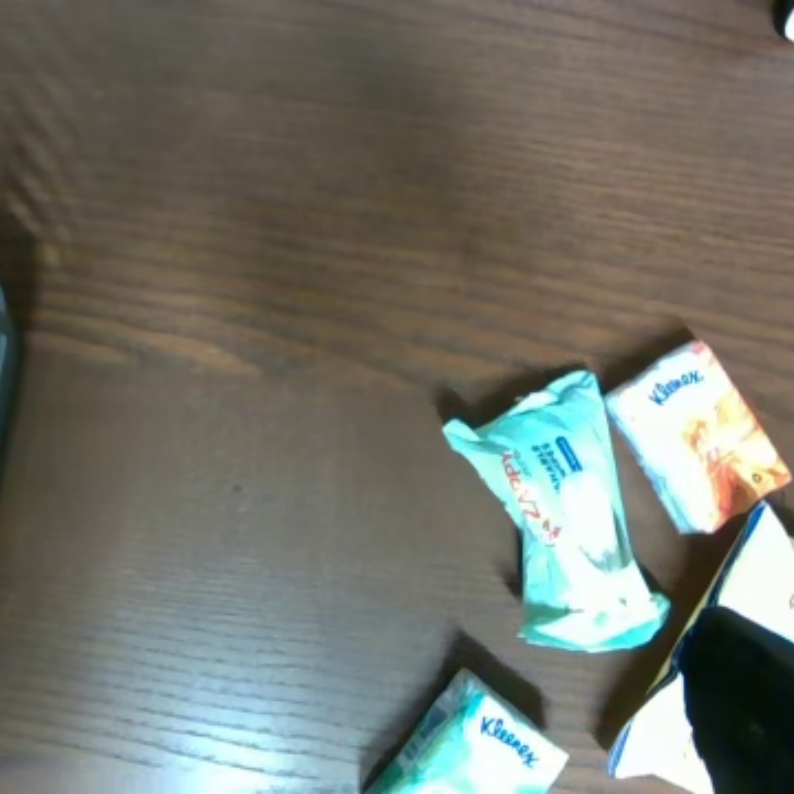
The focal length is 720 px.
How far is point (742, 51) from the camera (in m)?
0.370
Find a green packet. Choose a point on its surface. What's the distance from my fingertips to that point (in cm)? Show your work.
Where the fingertips would meet: at (324, 651), depth ≈ 9.5 cm
Green packet: at (539, 453), depth ≈ 30.7 cm
Ahead = object depth − fingertip depth = 30.7 − 9.5 = 21.2 cm
Right of the fingertips ≈ 9.0 cm
Down from the fingertips ≈ -1.0 cm
Distance = √(ahead² + right² + down²) = √(21.2² + 9.0² + (-1.0)²) = 23.1 cm
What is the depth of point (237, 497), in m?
0.336
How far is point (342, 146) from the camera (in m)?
0.359
